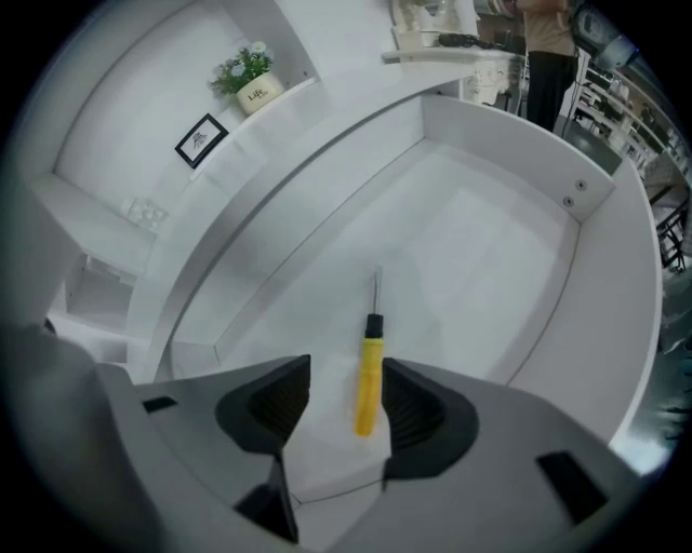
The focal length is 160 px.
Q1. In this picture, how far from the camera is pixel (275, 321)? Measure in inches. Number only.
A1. 7.8

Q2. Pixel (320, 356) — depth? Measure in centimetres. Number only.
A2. 16.5

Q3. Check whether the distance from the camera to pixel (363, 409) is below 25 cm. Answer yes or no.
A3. Yes

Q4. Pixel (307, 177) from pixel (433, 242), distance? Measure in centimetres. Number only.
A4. 16.3

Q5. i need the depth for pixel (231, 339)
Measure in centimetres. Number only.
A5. 21.3

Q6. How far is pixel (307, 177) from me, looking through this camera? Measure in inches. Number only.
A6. 6.8

